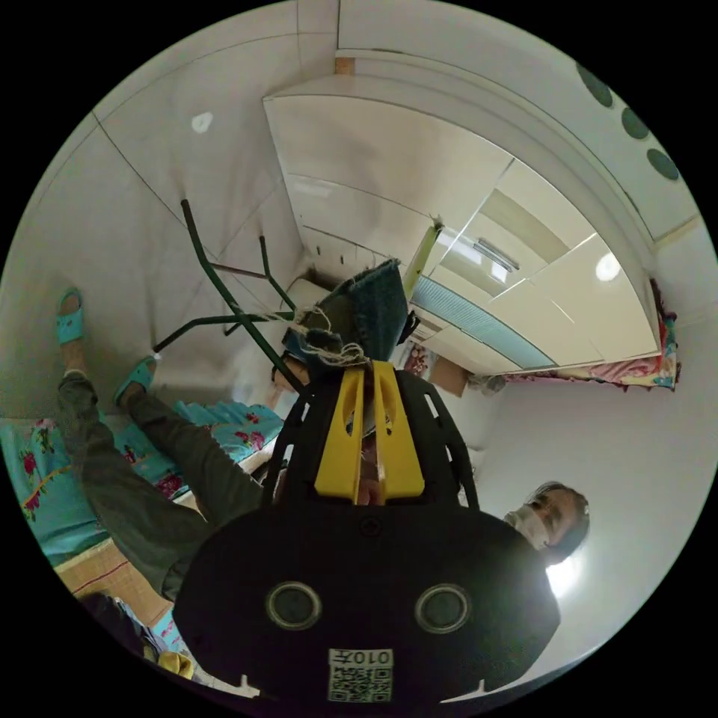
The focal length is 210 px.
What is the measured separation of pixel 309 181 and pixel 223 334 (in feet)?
3.329

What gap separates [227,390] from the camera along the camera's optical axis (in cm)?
146.3

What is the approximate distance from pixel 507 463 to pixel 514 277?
8.111 feet

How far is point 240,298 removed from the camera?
1.131 m

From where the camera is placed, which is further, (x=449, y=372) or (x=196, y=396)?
(x=449, y=372)

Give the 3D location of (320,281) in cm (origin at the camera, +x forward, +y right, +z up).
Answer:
(207.6, -43.3, 89.7)

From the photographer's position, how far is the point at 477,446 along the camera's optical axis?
9.740 feet

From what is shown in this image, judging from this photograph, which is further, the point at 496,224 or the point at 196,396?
the point at 196,396

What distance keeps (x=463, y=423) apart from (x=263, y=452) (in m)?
2.913

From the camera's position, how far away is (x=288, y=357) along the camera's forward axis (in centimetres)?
232.1

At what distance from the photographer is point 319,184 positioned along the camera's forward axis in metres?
0.800

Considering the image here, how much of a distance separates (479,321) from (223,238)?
1734mm

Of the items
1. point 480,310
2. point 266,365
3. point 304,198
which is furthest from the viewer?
point 266,365

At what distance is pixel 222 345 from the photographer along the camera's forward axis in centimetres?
117.6

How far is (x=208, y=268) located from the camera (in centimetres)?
55.4

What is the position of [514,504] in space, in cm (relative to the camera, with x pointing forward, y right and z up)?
(170.6, 176.0, -157.5)

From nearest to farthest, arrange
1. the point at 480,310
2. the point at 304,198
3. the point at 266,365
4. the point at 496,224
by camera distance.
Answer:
the point at 496,224
the point at 304,198
the point at 480,310
the point at 266,365

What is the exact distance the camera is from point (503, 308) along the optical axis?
1127mm

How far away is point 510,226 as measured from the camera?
1.936 feet

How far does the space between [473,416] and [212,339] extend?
3425 mm

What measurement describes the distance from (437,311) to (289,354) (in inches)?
64.80

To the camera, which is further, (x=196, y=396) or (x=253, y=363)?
(x=253, y=363)

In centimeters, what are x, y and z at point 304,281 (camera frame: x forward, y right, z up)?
(172.6, -50.9, 75.5)
